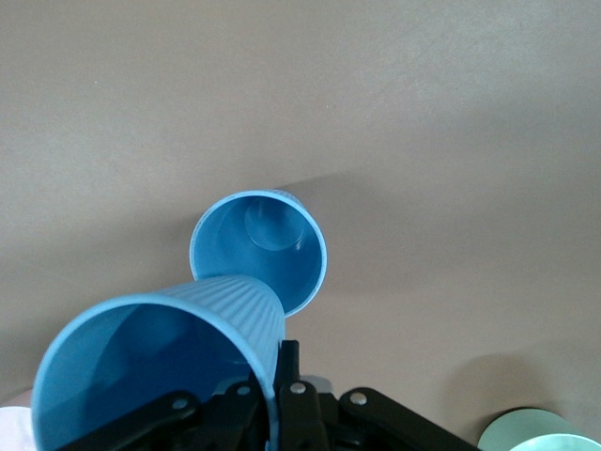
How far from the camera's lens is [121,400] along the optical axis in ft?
0.513

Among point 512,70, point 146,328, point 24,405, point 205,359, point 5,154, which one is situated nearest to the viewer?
point 146,328

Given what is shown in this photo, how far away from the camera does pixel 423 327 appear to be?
1.132 feet

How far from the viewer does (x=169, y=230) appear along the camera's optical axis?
32.9 centimetres

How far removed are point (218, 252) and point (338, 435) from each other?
0.174 metres

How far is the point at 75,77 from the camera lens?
0.978 ft

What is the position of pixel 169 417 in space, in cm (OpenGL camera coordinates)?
(-3.8, -5.4, -10.2)

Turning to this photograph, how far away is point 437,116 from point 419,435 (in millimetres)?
262

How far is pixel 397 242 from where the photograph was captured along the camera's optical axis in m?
0.325

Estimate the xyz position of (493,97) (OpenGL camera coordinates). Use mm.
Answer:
(154, 105, -291)

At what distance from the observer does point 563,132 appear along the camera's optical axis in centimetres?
29.6

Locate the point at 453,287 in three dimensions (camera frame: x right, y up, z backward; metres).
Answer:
(0.138, -0.056, -0.334)

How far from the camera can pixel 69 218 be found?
0.330m

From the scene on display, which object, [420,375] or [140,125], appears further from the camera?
[420,375]

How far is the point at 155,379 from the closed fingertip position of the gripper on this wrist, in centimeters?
6.4

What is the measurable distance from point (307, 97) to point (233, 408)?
249 millimetres

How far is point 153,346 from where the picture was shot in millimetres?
184

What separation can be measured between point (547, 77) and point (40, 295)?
19.32 inches

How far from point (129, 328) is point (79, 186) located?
210 millimetres

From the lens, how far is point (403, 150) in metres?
0.304

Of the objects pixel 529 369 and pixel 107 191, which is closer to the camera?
pixel 107 191

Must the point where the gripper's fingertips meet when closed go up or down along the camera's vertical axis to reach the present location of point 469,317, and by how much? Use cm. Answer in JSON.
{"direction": "down", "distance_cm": 2.5}

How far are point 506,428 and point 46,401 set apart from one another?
15.21 inches

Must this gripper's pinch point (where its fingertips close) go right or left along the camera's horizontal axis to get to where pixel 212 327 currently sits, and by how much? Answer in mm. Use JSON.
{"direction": "left", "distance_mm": 42}

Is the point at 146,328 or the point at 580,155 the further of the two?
the point at 580,155

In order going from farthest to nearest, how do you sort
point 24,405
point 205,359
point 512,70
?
point 24,405 > point 512,70 > point 205,359

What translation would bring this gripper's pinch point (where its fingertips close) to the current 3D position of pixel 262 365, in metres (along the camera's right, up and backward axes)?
(-0.002, 0.015, 0.047)
